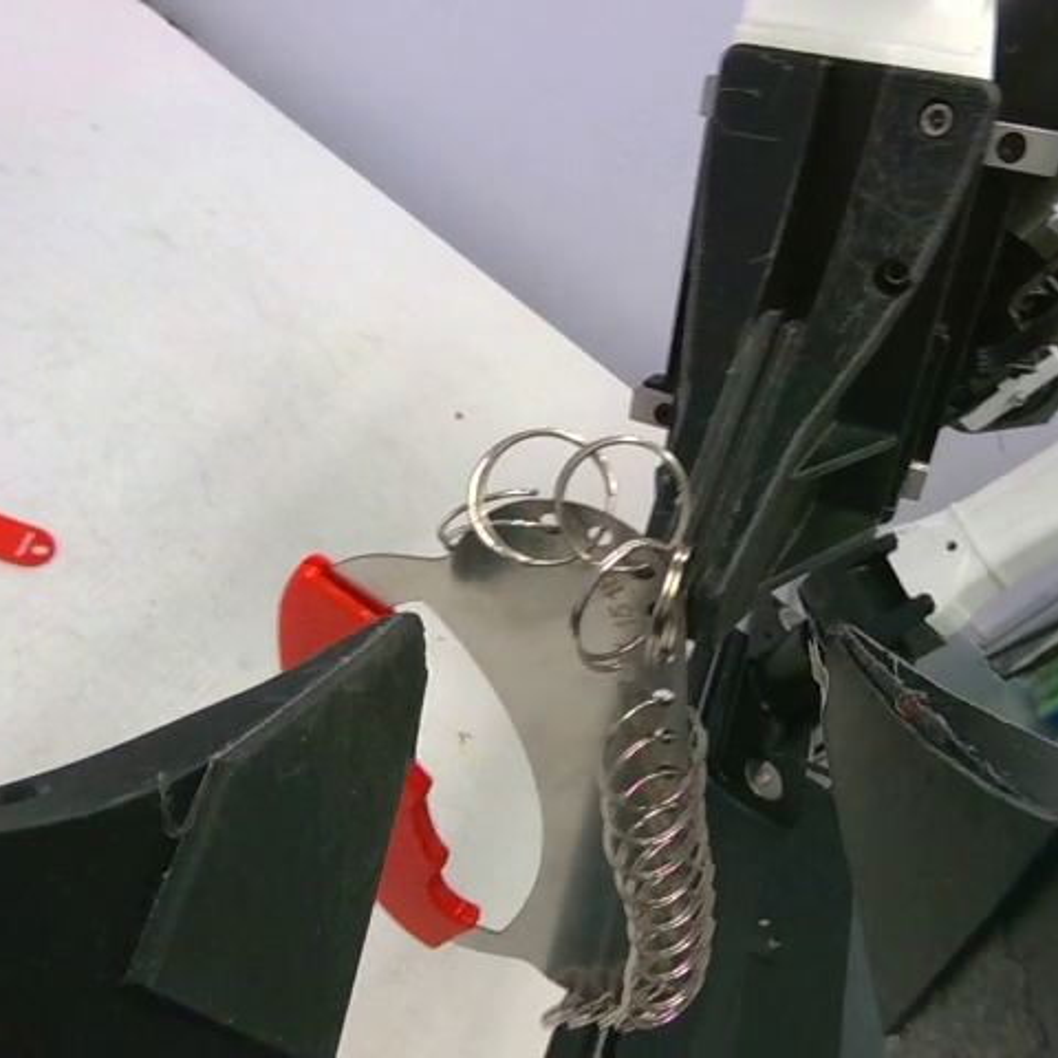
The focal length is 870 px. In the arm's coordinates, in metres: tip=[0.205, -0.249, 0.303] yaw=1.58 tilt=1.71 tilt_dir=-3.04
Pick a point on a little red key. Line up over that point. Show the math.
Little red key: pixel (18, 549)
Spot straight below the gripper: (609, 648)
Error right in the picture ~ -0.156 m
Error up in the picture ~ 0.179 m
Picture right, in the arm's axes = (cos(yaw), sin(yaw)) = (cos(1.58), sin(1.58)) = (-0.009, 1.000)
Picture up, in the arm's axes = (-sin(yaw), cos(yaw)) = (-1.000, -0.009)
Move = error right * picture right + error up * picture up = -0.156 * (-0.009, 1.000) + 0.179 * (-1.000, -0.009) = (-0.178, -0.158) m
Target = tip + move = (0.205, -0.249) + (-0.178, -0.158) = (0.027, -0.407) m
Distance to move = sqrt((-0.178)**2 + (-0.158)**2) = 0.238 m
Lined up before the move (within 0.02 m)? 0.238 >= 0.02, so no
